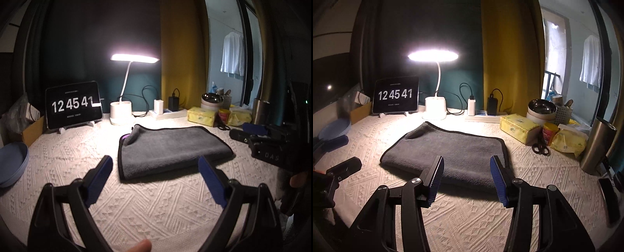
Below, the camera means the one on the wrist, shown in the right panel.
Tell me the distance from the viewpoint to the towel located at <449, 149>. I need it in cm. 29.5 centimetres
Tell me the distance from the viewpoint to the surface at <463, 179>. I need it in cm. 19.9 centimetres
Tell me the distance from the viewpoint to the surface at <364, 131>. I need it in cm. 34.1 centimetres
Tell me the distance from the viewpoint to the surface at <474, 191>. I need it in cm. 20.0 centimetres
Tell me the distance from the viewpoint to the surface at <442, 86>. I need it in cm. 50.8 centimetres
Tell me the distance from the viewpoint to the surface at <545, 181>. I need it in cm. 20.7 centimetres
